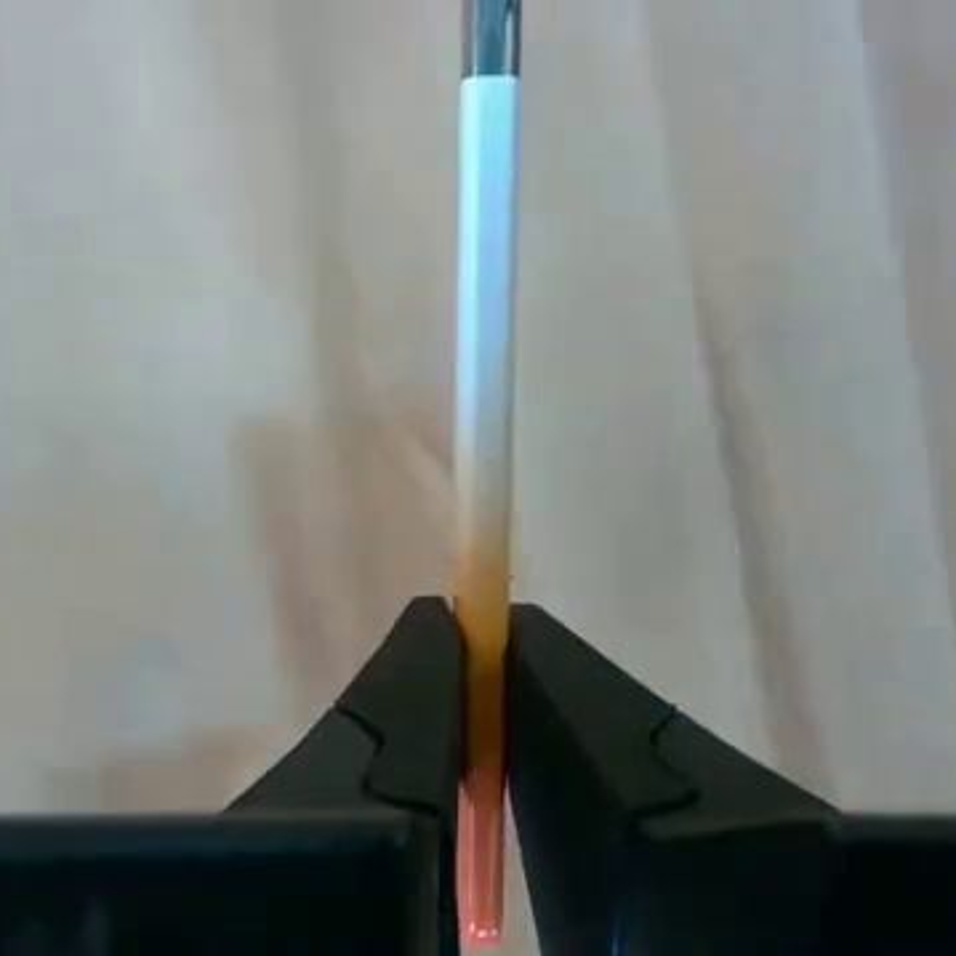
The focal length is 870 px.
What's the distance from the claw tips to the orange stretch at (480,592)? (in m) About 0.021 m
